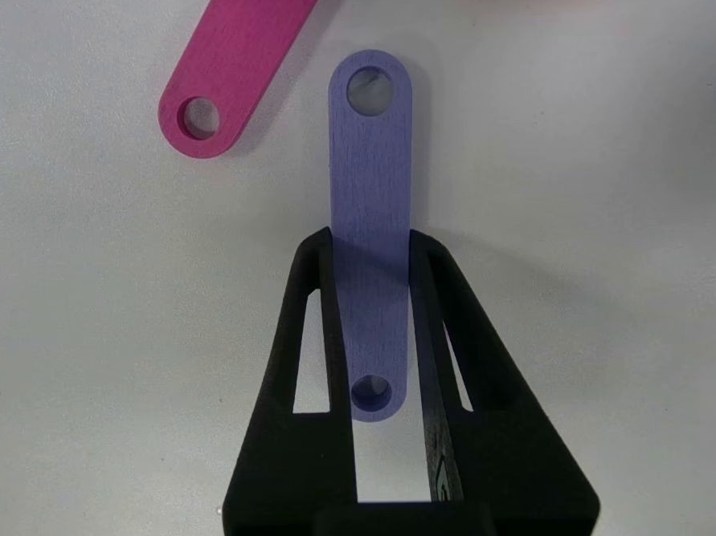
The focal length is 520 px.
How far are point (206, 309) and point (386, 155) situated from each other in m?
0.06

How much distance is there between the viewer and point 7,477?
0.14m

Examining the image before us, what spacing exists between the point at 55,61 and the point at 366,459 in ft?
0.40

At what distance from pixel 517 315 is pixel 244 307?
0.07 metres

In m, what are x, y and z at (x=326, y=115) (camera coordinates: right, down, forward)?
(-0.007, -0.033, 0.114)

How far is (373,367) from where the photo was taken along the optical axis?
0.12 m

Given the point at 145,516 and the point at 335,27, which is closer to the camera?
the point at 335,27

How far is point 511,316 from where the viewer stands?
0.13 metres

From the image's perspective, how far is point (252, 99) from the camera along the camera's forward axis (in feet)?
0.35

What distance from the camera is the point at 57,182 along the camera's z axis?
115 millimetres

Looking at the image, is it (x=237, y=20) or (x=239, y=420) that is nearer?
(x=237, y=20)

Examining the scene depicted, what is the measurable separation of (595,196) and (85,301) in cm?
12.4

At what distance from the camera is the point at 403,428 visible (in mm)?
136

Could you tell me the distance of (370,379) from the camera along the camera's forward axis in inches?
4.94

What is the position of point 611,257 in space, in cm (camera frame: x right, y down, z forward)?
(6.1, -0.2, 12.6)

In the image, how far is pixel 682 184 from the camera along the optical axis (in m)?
0.12

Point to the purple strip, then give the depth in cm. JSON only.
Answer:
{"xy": [370, 176], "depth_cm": 10.8}

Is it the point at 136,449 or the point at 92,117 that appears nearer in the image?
the point at 92,117
